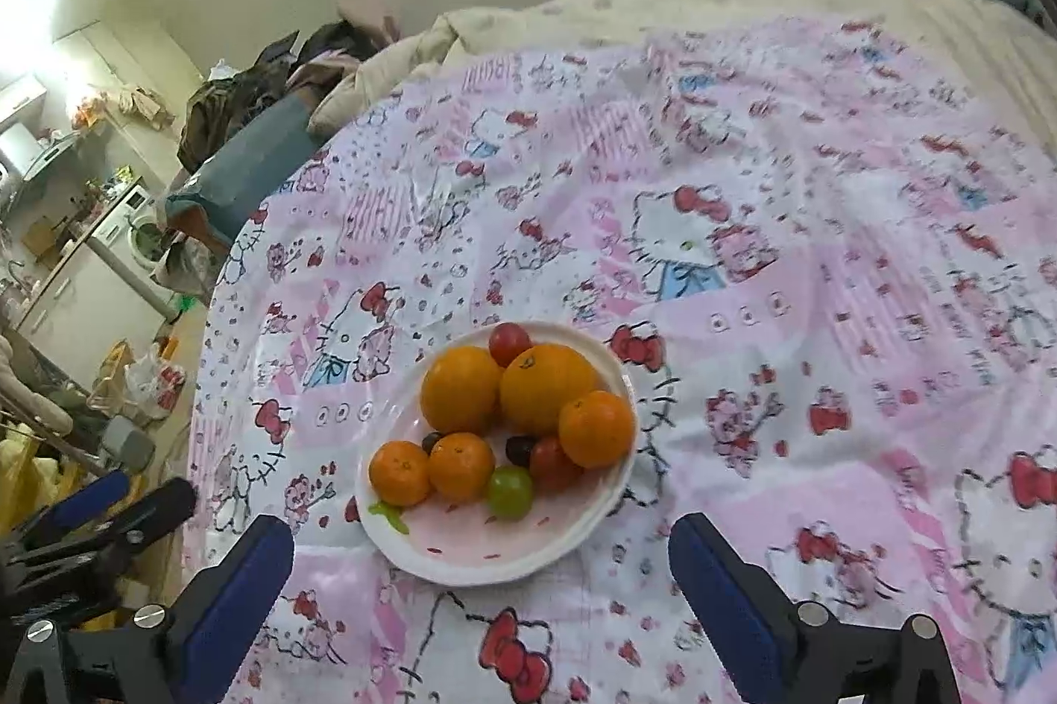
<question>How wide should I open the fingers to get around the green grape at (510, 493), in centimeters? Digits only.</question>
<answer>2.9</answer>
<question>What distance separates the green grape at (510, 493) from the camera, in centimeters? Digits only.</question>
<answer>27.1</answer>
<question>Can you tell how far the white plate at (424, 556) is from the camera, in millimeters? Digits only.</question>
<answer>266</answer>
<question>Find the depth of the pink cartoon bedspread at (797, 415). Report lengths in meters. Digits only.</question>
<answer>0.226</answer>
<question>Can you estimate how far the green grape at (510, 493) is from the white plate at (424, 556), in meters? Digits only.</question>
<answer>0.065</answer>
